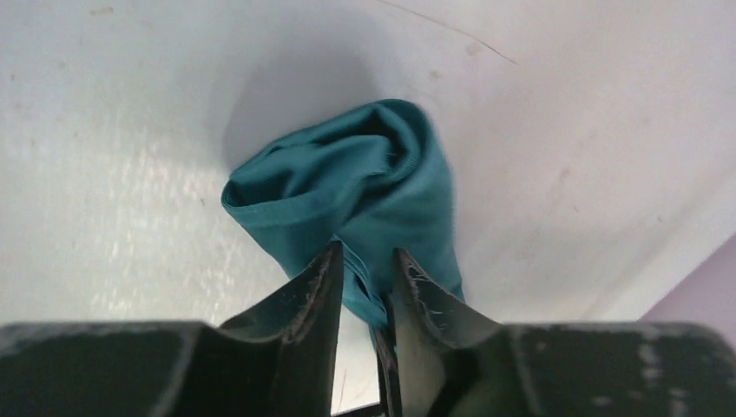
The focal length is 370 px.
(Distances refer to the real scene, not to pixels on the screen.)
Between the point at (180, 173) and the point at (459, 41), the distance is 0.119 metres.
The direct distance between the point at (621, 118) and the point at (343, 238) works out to 0.205 metres.
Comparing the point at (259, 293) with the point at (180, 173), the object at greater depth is the point at (259, 293).
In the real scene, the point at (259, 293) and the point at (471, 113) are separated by 0.137 metres, point to point.
